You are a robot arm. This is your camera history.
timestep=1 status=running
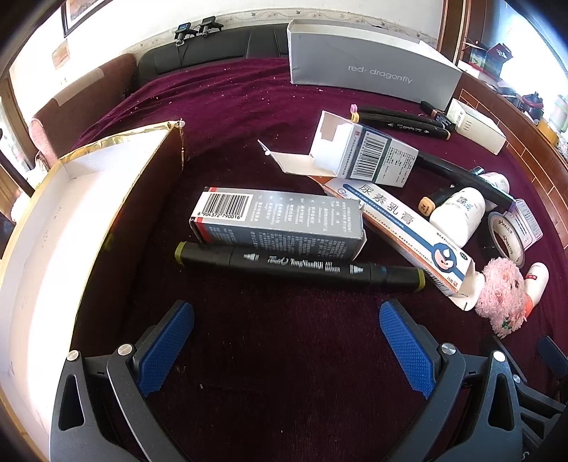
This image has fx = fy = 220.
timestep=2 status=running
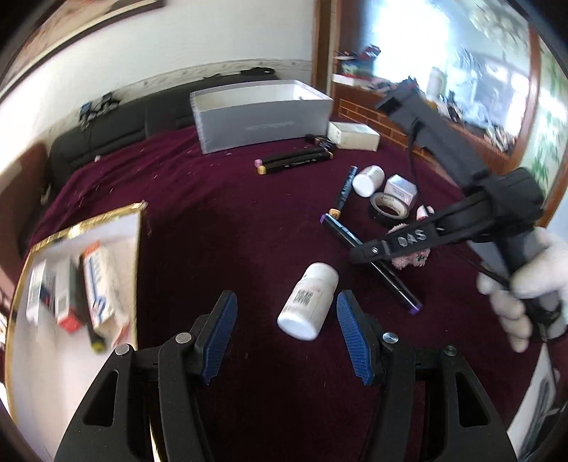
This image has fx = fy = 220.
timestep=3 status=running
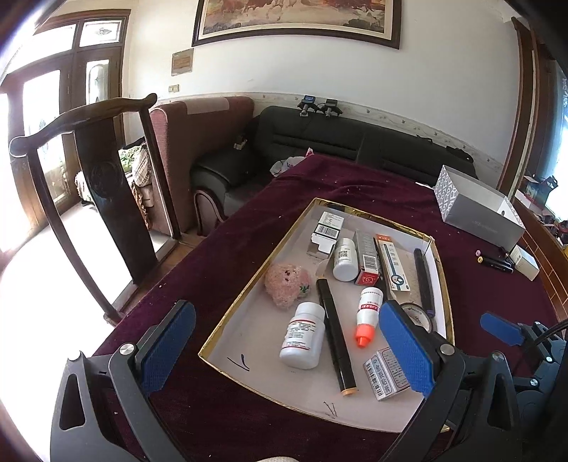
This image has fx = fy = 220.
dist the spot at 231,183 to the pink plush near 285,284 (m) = 1.076
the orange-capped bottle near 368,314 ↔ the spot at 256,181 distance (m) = 1.208
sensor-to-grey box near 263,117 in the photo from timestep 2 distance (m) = 0.373
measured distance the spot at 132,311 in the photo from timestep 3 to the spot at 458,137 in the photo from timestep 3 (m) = 2.015
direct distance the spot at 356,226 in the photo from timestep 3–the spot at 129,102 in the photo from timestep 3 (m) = 0.604
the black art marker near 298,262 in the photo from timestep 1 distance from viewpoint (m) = 0.109
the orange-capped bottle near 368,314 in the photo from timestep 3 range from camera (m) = 0.203
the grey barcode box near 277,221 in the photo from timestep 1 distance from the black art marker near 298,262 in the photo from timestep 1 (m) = 0.023
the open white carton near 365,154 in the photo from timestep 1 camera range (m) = 0.117
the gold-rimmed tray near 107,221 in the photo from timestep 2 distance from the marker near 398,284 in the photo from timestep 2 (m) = 0.335
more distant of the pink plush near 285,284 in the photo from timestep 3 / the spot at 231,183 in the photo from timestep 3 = spot at 231,183 in the photo from timestep 3
